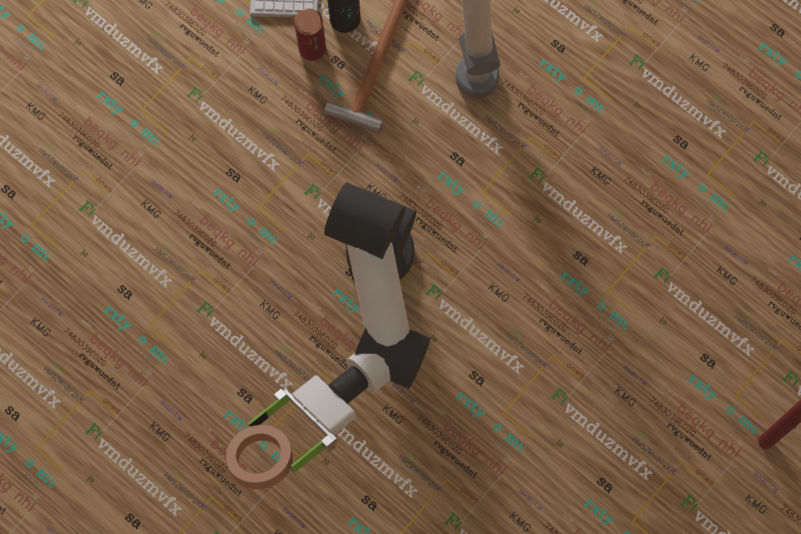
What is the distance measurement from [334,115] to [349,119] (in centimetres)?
3.0

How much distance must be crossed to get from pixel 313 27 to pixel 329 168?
0.874ft

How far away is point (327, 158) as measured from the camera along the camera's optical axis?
3327 mm

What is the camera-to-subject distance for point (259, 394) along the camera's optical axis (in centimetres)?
320.9

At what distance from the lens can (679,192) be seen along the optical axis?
10.843 feet

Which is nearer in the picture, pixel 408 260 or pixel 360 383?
pixel 360 383

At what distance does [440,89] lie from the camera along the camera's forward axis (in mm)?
3362

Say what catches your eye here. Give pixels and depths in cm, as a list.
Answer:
- can (310, 34): 325.4 cm

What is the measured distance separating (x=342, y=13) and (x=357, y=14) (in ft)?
0.16

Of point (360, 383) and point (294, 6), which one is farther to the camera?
point (294, 6)

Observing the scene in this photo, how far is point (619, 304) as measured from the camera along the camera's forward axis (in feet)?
10.66

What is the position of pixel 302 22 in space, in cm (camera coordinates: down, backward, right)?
(-45.0, -325.6, -18.1)

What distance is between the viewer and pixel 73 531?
3.15 m

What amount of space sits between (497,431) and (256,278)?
1.730 feet

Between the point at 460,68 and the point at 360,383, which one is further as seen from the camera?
the point at 460,68

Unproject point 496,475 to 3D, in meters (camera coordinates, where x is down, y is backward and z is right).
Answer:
(0.373, -3.167, 0.173)

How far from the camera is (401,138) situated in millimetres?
3337

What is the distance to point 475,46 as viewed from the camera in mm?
3148
